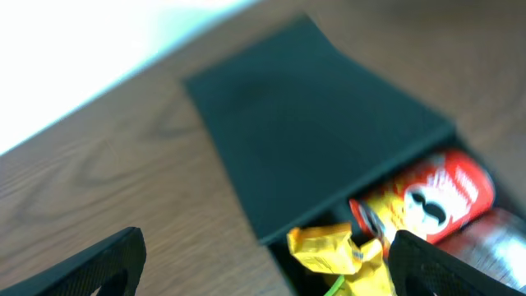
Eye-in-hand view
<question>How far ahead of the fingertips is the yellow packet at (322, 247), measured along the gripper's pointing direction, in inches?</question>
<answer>~3.7 inches</answer>
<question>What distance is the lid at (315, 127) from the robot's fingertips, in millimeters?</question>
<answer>~199 millimeters</answer>
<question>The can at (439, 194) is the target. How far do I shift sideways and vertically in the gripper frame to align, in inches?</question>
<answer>5.9 inches right; 2.5 inches down</answer>
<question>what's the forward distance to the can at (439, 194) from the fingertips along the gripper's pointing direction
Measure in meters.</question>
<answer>~0.115 meters</answer>
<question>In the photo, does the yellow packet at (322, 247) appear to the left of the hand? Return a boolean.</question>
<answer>False</answer>
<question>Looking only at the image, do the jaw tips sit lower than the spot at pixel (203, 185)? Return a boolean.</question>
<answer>True</answer>
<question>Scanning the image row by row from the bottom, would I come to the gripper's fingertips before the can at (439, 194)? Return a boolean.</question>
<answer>True</answer>
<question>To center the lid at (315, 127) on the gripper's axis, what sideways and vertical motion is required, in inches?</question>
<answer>2.1 inches right; 1.2 inches down</answer>
